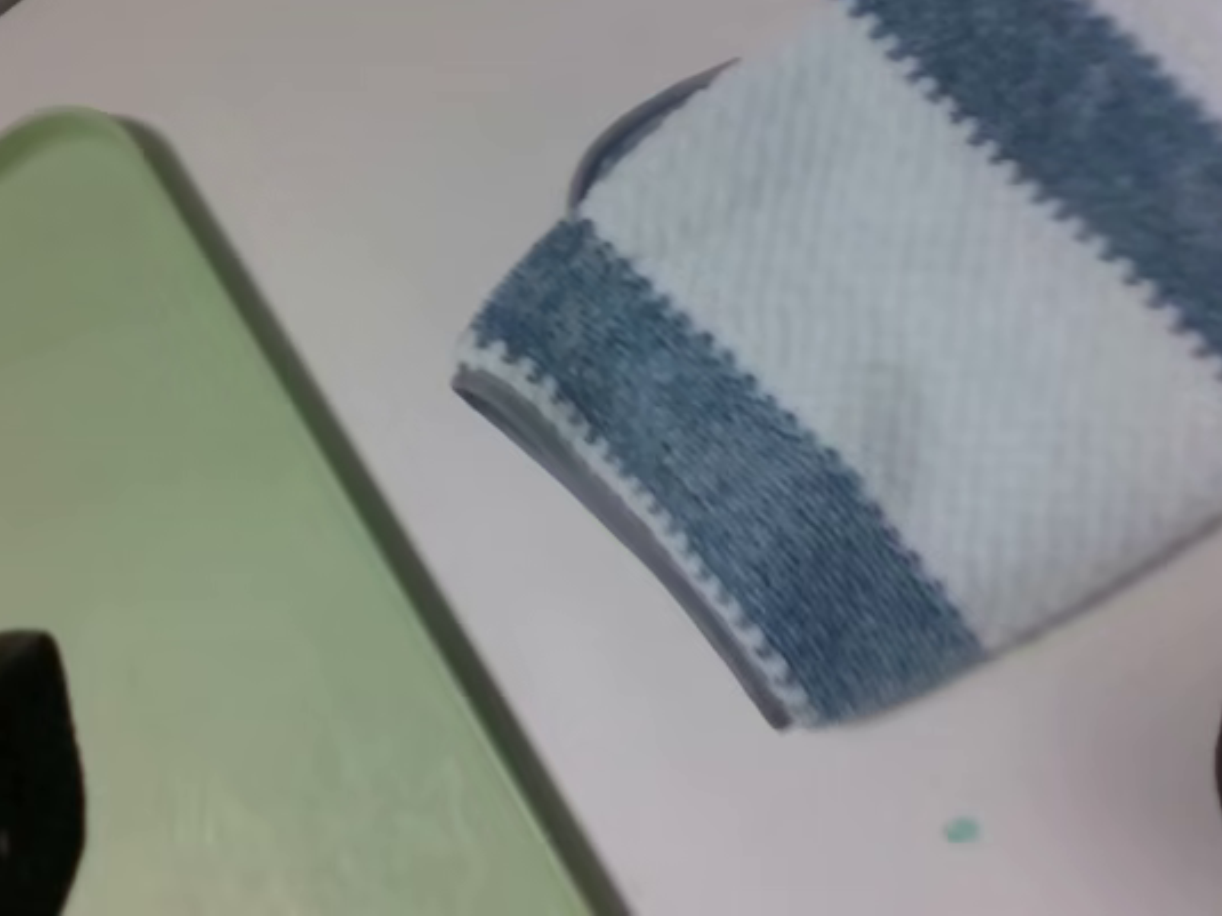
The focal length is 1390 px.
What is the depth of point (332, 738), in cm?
40.8
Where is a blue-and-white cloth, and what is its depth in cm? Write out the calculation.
Pixel: (926, 332)
Opposite edges: (816, 12), (1203, 527)
Apparent span = √((1203 − 816)² + (527 − 12)²) = 644 px
Actual span ≈ 17.2 cm
Depth = focal length × actual span ÷ apparent span = 1390 × 17.2 ÷ 644 = 37.1 cm
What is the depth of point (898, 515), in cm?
36.3
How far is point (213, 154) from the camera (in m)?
0.471
